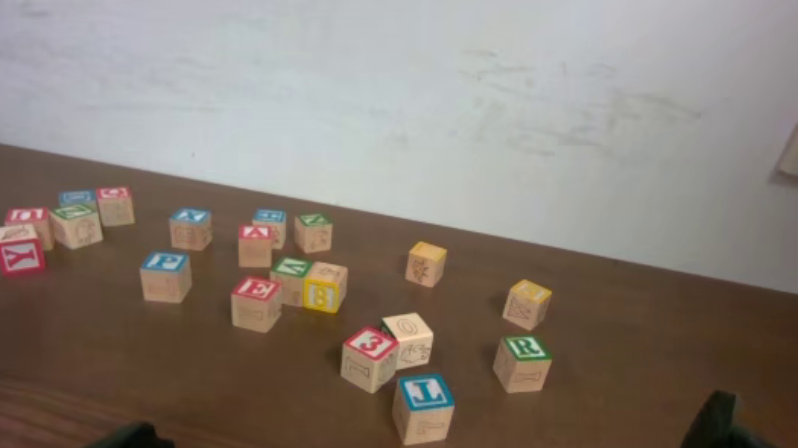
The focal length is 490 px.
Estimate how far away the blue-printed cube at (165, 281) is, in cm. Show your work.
Real span ≈ 4.1 cm
Opposite edges: (165, 252), (165, 301)
Apparent span = 301 - 252 = 49 px
Depth = focal length × real span / apparent span = 490 × 4.1 / 49 = 41.0 cm
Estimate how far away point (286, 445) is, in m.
0.302
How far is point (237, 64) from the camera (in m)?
0.573
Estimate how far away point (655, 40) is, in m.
0.499
